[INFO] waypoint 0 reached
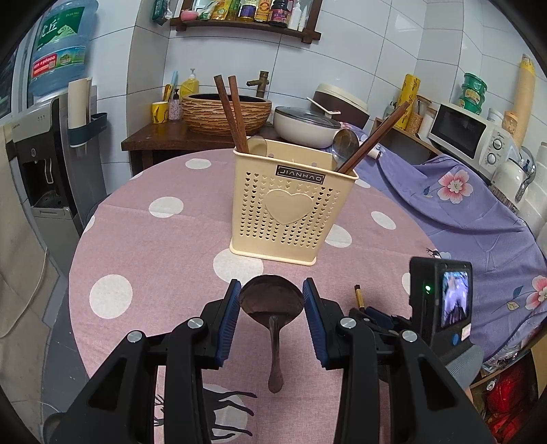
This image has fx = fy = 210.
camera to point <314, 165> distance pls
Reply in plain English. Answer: Roughly 28.0 cm.
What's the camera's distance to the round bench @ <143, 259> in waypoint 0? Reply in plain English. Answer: Close to 26.4 cm.
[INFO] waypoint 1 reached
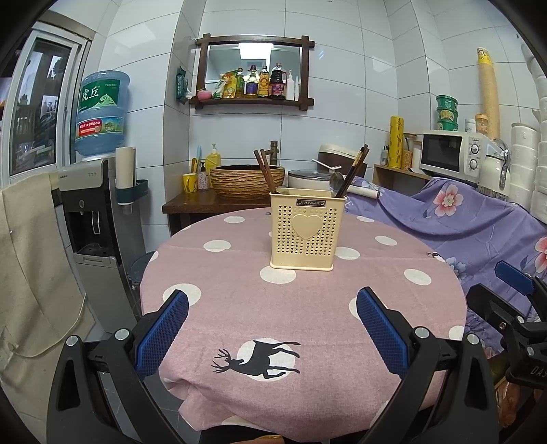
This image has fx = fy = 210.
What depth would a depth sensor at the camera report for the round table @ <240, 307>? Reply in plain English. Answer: Maybe 31.9 cm.
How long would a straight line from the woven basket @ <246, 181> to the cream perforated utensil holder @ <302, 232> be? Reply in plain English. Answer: Roughly 58.5 cm.
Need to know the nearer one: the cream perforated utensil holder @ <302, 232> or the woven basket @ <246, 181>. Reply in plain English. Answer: It looks like the cream perforated utensil holder is nearer.
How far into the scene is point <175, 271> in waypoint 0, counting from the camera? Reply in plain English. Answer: It's 26.3 cm away.
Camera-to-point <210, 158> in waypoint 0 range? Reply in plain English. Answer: The camera is 56.0 cm from point <210, 158> in waypoint 0.
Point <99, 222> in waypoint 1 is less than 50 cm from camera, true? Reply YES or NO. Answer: NO
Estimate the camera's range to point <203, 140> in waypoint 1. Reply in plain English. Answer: 121.5 cm.
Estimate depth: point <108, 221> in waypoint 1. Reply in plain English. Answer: Close to 66.8 cm.
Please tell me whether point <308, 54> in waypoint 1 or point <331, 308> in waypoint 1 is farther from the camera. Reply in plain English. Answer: Point <308, 54> in waypoint 1 is further.
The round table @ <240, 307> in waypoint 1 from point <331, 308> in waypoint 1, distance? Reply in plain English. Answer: ~14.9 cm
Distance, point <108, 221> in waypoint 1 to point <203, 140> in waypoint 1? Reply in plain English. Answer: It's about 80.0 cm.
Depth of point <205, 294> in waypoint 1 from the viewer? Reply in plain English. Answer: 34.4 cm, roughly.
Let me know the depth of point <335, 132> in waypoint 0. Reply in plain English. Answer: 74.5 cm from the camera.
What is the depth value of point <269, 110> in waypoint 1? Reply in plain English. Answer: 119.1 cm from the camera.
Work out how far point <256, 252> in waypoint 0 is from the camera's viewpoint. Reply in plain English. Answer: The camera is 31.0 cm from point <256, 252> in waypoint 0.
